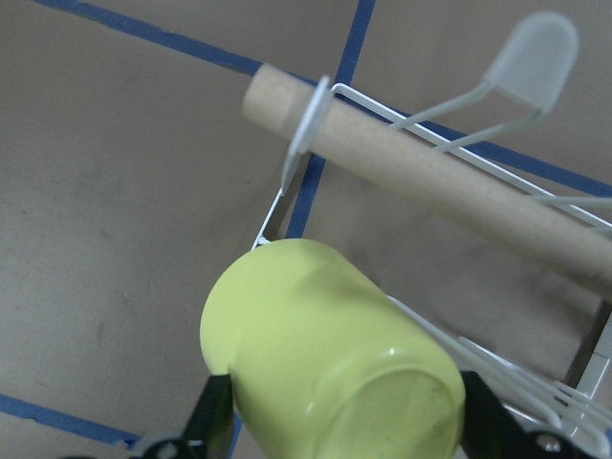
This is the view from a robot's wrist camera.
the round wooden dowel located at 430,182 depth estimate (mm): 102
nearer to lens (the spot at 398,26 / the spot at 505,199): spot at 505,199
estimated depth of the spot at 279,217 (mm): 270
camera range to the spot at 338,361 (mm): 120
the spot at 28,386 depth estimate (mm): 262
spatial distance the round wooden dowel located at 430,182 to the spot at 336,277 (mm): 69
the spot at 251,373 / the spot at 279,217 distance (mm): 140
